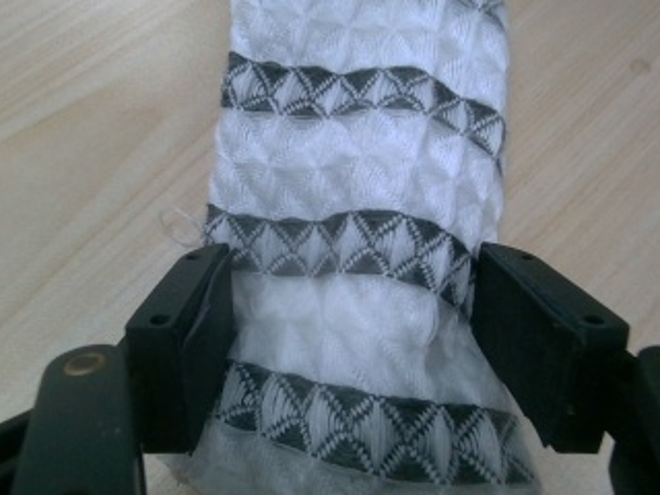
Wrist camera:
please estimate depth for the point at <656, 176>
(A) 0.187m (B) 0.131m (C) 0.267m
B
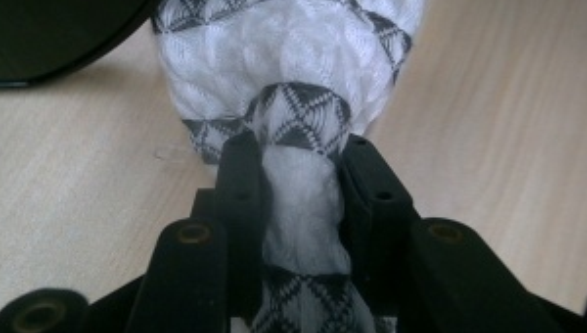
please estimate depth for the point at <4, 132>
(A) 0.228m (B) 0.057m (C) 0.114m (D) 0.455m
C
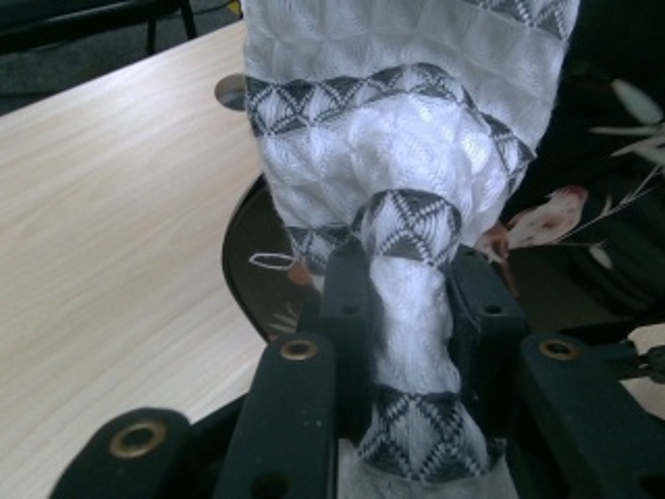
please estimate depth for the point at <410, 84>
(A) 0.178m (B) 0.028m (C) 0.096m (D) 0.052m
C
